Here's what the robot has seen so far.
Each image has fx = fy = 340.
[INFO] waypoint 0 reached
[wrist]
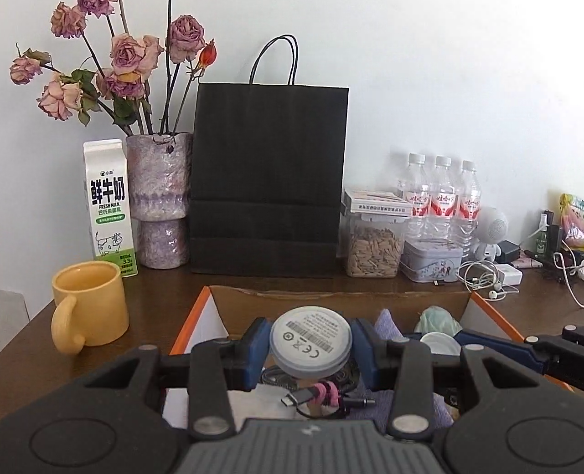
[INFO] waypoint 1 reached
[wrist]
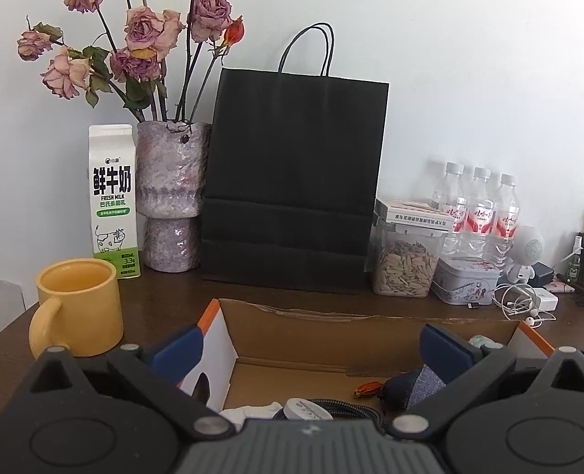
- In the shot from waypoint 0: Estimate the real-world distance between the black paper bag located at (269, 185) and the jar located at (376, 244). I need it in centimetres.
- 20.8cm.
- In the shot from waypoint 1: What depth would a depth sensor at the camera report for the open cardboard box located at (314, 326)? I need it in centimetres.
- 31.3cm.
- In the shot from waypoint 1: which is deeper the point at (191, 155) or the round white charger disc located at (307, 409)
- The point at (191, 155).
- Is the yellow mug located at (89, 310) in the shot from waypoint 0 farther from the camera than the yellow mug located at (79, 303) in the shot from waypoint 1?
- Yes.
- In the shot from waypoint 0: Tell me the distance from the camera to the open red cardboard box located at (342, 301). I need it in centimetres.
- 37.9cm.
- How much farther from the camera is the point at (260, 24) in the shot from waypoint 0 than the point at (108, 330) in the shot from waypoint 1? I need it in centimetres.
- 25.9cm.
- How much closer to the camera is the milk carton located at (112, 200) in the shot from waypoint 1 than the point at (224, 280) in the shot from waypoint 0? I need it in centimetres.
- 12.4cm.
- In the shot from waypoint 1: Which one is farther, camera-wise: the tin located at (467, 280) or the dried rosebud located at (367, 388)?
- The tin.
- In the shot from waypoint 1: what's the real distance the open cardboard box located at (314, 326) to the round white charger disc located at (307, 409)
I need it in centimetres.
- 9.0cm.
